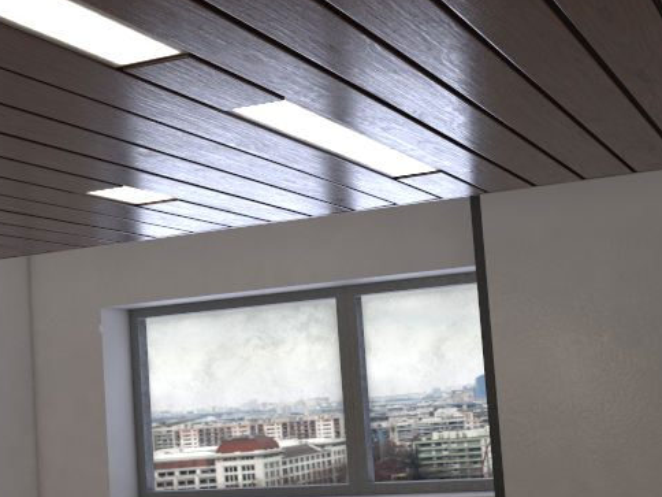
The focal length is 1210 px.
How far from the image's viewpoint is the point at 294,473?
8422 mm

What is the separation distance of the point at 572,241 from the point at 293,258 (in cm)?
210

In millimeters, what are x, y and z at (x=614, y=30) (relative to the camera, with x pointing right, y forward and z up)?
(723, 3118, 554)

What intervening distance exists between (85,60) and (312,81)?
0.66 metres

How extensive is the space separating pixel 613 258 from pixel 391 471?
2.37 metres

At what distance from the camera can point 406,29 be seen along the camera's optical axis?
9.74 feet

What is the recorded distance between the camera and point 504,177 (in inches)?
203

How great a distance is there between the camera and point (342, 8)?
2.78 meters

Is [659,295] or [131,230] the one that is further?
[659,295]

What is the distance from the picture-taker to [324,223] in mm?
8029

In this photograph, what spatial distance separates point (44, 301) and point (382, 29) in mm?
6371

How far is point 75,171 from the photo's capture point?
4.39 meters

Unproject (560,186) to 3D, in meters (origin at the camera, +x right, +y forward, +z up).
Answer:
(1.27, 6.79, 0.34)

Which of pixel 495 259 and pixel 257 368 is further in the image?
pixel 257 368

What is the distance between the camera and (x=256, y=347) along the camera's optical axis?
28.3ft

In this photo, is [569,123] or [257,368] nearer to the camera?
[569,123]

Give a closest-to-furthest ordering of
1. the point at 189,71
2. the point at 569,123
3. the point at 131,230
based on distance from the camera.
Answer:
the point at 189,71 → the point at 569,123 → the point at 131,230

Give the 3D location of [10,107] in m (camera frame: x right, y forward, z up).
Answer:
(-0.91, 3.44, 0.40)

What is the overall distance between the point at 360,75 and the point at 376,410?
5112 millimetres

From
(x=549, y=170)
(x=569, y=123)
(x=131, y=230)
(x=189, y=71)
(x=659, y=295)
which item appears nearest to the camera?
(x=189, y=71)

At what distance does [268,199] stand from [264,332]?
11.2ft

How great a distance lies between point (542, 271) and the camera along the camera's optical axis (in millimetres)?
6784

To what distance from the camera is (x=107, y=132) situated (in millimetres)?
3813
